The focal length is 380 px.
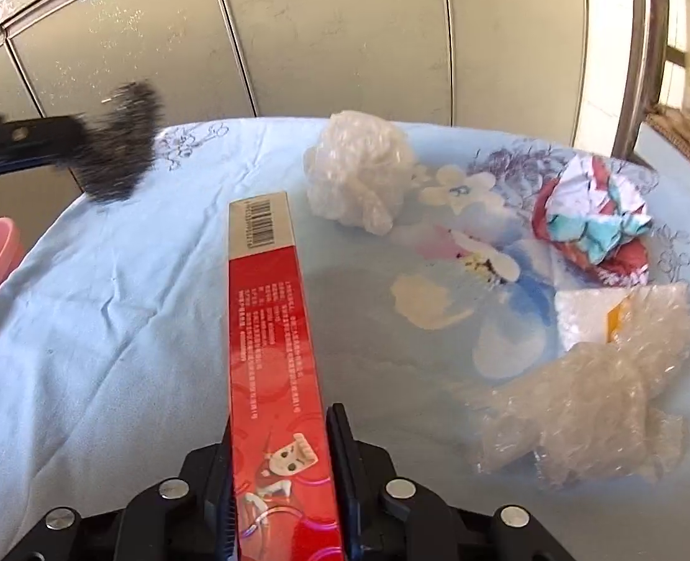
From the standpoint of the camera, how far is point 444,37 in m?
0.616

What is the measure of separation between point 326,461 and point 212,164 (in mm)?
256

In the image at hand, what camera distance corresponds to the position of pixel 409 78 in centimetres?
66.9

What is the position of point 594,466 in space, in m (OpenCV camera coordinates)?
(0.084, 0.056, 0.094)

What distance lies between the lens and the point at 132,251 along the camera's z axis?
8.56 inches

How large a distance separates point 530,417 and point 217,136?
29.4 cm

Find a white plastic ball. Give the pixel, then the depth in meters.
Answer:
[359,170], 0.179 meters

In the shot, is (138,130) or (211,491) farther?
(138,130)

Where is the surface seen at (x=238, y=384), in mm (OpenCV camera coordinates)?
(-27, 26, 92)

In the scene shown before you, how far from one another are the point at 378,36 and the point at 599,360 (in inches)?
26.90

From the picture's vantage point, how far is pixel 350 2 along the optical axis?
1.784 ft

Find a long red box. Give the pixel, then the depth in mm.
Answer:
[272, 356], 97 mm

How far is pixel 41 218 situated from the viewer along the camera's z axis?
25.98 inches

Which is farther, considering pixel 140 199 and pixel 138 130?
pixel 140 199

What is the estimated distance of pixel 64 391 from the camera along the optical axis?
0.486 feet

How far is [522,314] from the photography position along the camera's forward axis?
163 millimetres

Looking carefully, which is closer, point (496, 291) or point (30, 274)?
point (496, 291)

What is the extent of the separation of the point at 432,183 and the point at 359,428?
0.160 m

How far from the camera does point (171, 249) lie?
213mm
